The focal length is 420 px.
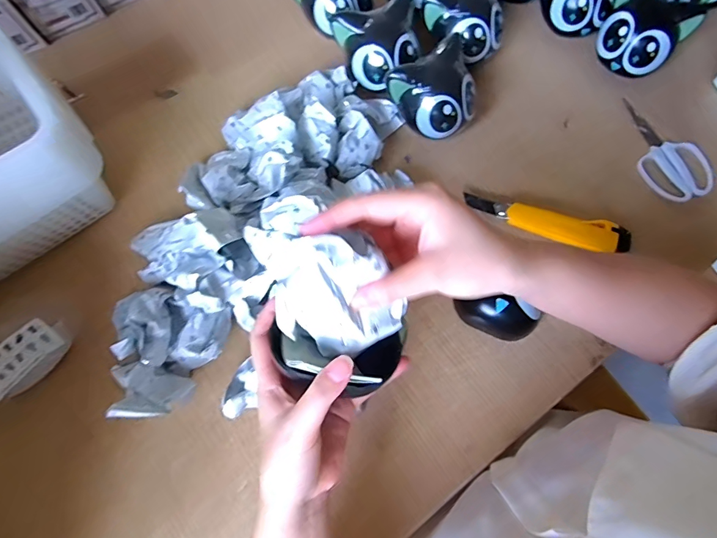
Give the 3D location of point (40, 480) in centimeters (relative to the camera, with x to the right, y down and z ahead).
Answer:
(-29.1, 19.7, 42.4)

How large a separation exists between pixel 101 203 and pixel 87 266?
7.2cm

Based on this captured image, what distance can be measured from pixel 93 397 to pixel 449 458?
359 millimetres

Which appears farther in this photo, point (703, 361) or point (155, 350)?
point (155, 350)

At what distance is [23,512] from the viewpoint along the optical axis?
0.414 meters

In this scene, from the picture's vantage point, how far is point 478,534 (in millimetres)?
272

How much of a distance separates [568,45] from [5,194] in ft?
2.171

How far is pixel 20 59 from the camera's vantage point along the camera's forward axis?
405mm

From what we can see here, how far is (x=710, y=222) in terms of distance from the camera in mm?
457

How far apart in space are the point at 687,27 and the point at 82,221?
74.1 centimetres

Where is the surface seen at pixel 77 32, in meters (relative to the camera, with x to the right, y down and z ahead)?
(-0.384, -0.329, 0.630)

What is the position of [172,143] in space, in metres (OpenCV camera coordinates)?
(-0.230, -0.158, 0.558)

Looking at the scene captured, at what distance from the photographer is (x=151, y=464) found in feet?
1.386

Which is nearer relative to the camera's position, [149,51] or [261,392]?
[261,392]

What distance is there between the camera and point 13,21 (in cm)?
57.7

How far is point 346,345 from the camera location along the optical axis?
0.933 feet

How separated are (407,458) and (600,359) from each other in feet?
0.736

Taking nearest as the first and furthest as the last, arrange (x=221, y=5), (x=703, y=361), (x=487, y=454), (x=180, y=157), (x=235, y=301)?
(x=703, y=361) → (x=487, y=454) → (x=235, y=301) → (x=180, y=157) → (x=221, y=5)

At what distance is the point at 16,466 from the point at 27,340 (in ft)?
0.380

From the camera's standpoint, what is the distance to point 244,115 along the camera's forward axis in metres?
0.520

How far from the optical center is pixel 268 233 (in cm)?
40.0

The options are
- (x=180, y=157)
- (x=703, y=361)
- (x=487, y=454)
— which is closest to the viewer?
(x=703, y=361)

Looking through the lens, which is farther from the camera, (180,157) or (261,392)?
(180,157)
